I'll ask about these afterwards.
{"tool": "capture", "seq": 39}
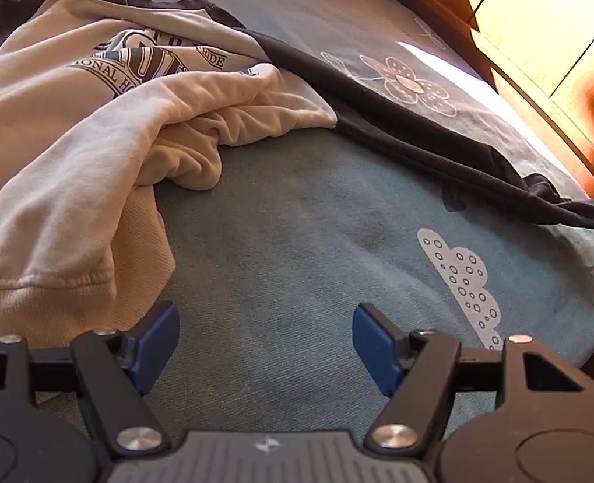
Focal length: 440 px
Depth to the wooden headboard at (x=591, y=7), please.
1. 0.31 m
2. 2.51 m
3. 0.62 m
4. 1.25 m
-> 3.
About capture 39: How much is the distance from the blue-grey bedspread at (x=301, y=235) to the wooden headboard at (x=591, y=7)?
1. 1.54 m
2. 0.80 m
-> 2.
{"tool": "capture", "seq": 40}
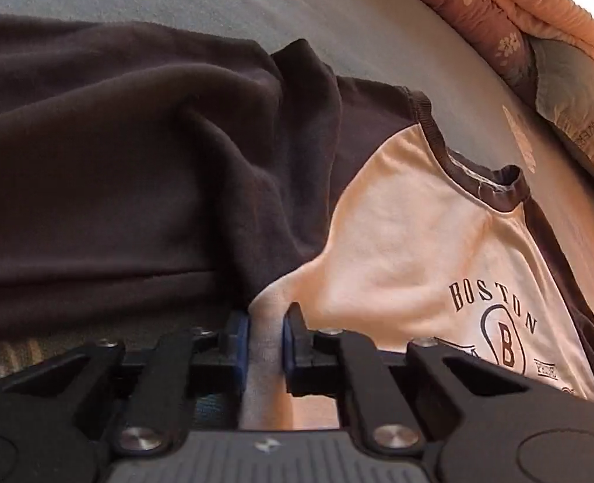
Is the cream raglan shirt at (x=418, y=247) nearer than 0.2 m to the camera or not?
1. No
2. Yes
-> 1.
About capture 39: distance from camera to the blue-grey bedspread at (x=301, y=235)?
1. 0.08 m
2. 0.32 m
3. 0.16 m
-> 2.
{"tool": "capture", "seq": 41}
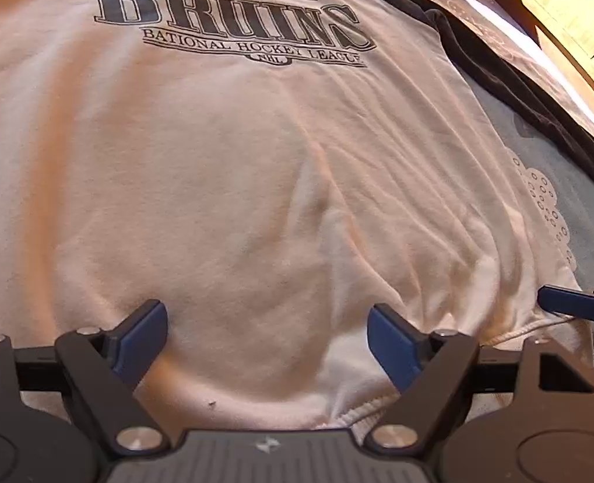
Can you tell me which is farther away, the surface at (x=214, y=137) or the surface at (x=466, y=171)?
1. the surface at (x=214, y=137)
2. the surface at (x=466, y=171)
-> 2.
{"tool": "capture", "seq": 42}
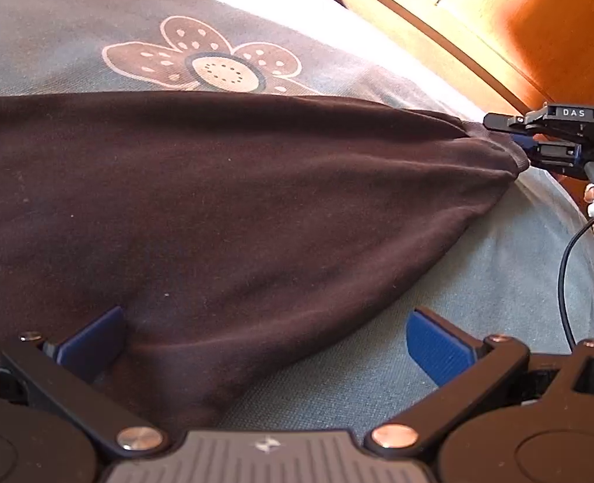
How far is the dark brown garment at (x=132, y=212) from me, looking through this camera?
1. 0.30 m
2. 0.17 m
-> 2.
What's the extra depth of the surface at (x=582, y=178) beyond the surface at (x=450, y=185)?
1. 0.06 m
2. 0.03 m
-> 1.
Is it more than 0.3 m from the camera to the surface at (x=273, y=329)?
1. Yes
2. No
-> 2.
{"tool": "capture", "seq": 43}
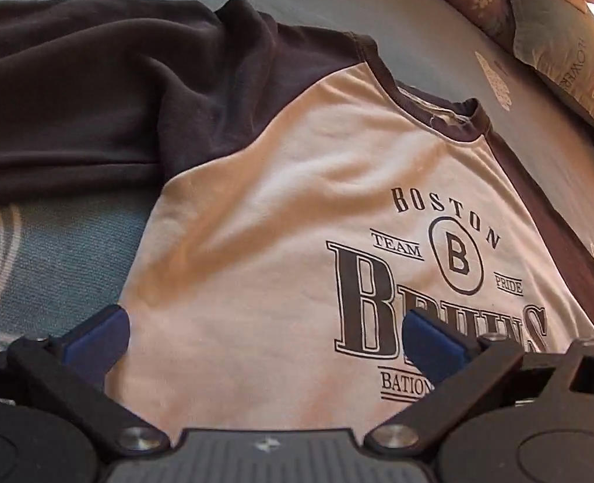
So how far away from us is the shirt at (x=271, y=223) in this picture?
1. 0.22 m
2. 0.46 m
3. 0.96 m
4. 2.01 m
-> 1.
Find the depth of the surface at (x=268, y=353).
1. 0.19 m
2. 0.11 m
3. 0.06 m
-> 1.
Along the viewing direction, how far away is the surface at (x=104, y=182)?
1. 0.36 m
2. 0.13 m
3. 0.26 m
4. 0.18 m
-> 4.
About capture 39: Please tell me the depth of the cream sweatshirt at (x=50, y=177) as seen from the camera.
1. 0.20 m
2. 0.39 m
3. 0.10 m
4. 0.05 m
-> 1.
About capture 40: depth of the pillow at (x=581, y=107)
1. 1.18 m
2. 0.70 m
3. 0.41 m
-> 2.
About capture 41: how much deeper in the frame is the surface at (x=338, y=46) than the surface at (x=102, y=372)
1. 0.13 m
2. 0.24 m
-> 2.
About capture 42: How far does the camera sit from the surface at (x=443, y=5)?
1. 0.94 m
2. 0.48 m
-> 2.
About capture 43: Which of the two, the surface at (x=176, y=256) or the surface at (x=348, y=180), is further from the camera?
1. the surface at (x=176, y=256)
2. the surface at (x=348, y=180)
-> 2.
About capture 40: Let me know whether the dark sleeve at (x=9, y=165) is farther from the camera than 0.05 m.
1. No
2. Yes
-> 2.
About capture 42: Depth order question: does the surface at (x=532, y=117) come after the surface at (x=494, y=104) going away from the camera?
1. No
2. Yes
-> 1.
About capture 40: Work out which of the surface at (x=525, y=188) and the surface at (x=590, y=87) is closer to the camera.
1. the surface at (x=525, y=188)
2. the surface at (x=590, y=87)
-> 1.
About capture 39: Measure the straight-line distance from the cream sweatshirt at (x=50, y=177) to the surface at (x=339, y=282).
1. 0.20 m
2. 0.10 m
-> 1.
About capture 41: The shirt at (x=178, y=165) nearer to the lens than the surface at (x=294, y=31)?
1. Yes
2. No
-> 1.
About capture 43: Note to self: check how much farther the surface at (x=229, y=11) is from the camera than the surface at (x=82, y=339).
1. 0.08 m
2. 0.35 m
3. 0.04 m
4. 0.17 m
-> 4.
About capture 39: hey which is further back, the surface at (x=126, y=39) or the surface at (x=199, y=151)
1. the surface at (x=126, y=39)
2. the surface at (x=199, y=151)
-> 1.
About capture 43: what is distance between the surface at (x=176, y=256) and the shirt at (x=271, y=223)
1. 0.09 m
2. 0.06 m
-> 2.
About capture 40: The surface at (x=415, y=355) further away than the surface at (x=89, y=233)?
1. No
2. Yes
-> 1.
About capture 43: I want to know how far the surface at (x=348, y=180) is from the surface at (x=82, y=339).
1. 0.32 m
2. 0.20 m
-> 2.
